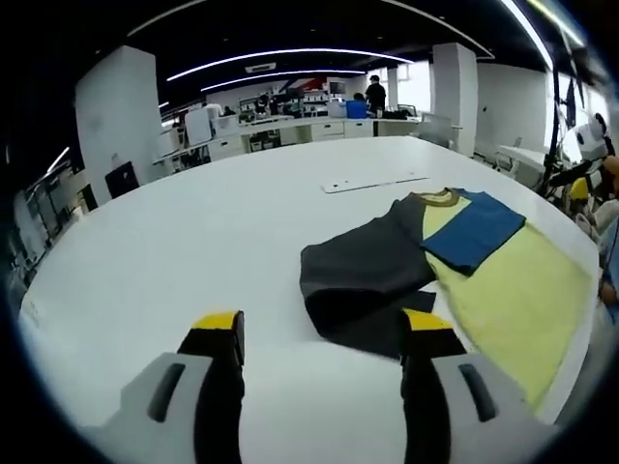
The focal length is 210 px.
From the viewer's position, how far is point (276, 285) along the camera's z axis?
23.4cm

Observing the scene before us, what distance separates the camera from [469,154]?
3453 mm

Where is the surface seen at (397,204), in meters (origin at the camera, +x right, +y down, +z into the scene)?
(0.146, -0.042, 0.354)

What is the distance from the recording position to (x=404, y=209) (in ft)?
1.123

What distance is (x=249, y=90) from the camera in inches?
204.55

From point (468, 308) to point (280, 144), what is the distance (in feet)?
16.102

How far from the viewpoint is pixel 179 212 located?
0.428 metres

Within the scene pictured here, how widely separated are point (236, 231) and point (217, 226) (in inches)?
2.04

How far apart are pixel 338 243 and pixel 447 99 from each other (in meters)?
4.774

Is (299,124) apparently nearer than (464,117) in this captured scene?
Yes

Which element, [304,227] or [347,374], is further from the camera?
[304,227]

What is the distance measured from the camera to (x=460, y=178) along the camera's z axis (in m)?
0.489

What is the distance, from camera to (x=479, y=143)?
3.539m

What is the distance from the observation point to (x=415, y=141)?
92.2 centimetres

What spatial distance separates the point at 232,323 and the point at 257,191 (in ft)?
1.361

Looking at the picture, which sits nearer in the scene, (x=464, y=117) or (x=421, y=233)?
(x=421, y=233)

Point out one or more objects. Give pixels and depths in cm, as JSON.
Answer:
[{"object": "bare white worktop", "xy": [193, 242], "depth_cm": 31.8}]

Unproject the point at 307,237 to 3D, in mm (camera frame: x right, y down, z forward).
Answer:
(-17, 15, 309)
